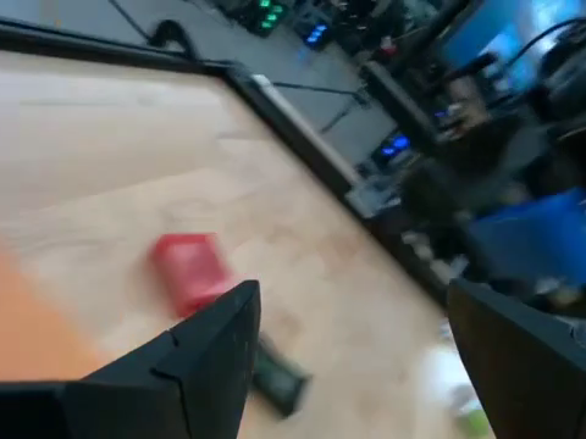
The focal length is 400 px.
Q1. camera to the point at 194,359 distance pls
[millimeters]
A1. Estimated at 65 millimeters.

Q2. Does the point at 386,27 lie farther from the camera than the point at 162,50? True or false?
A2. true

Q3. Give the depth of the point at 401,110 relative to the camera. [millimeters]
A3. Roughly 1006 millimeters from the viewpoint.

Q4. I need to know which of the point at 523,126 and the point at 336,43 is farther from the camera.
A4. The point at 336,43 is the more distant one.

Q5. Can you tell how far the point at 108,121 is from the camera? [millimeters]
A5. Somewhere near 376 millimeters.

